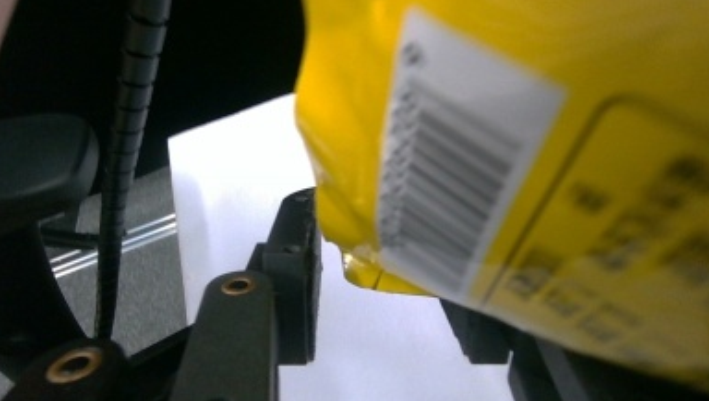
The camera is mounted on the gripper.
For my depth test, please say which of the spot at pixel (176,313) and the spot at pixel (242,161) is the farther object.
the spot at pixel (176,313)
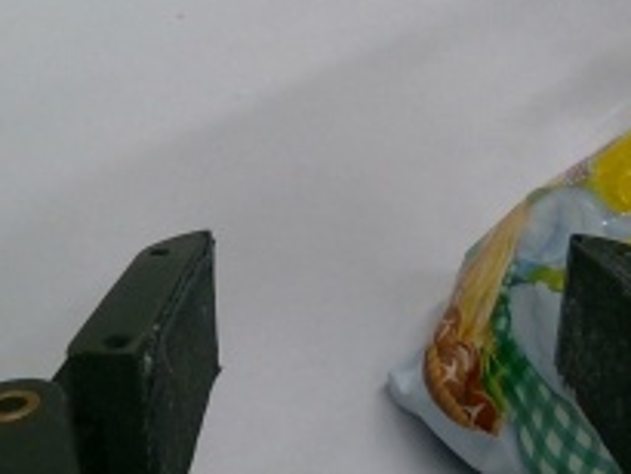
For my depth test, please say which of the spot at pixel (44,257) and the spot at pixel (149,450) is the farther object.
the spot at pixel (44,257)
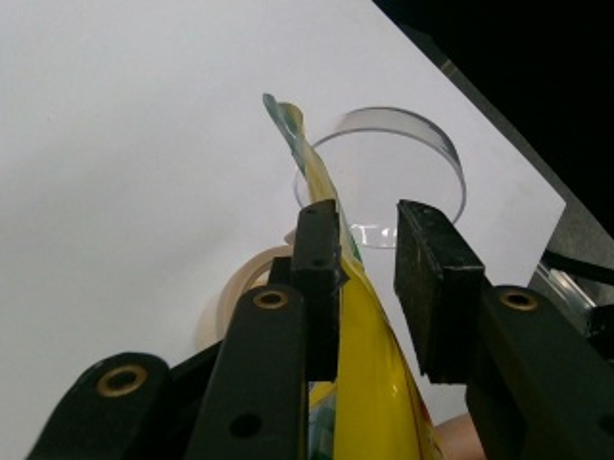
For my depth test, please say which of the spot at pixel (574,265) and the spot at pixel (210,250) is the farther object.
the spot at pixel (574,265)
